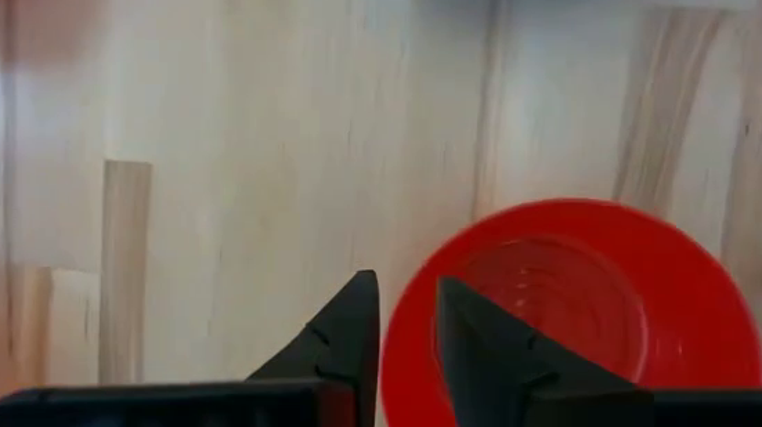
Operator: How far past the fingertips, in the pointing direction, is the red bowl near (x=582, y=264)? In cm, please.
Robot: 6.7 cm
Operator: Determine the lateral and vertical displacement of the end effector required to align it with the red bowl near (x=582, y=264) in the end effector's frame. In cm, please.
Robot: right by 7.6 cm, down by 2.4 cm
